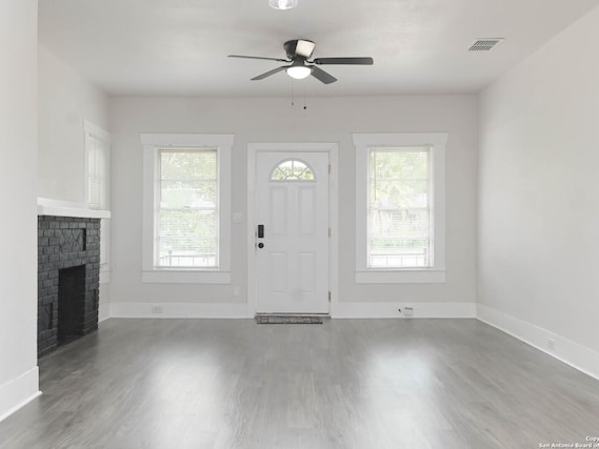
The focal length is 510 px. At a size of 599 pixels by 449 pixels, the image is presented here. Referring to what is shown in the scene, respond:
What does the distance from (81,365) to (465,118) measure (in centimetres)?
525

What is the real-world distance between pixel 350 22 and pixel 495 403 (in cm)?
309

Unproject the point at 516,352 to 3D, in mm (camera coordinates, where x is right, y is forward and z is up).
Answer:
(1964, 4652, -1163)

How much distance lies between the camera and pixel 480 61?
524cm

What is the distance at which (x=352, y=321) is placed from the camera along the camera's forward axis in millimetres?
6301

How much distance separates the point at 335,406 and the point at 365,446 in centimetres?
61

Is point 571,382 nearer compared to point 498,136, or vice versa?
point 571,382

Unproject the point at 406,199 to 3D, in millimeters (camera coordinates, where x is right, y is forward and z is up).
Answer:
(1390, 6633, 327)

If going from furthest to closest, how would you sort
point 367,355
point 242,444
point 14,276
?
point 367,355, point 14,276, point 242,444

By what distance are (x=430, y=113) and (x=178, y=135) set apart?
3.25 m

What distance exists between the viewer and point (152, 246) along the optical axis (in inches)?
257

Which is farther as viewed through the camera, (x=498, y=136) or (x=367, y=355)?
(x=498, y=136)

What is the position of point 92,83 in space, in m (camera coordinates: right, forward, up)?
(-2.42, 5.94, 1.65)

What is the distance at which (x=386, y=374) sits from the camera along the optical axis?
3.93m

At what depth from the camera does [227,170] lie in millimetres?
6545

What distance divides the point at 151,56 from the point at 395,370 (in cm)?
371

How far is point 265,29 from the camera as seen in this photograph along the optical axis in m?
4.35

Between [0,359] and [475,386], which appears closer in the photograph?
[0,359]

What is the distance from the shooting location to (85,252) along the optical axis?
5233 mm

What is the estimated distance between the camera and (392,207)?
6623 mm

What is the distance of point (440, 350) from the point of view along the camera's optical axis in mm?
4730

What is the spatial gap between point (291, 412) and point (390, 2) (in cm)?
302

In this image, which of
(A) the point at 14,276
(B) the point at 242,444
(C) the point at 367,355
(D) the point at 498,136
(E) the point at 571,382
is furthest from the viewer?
(D) the point at 498,136
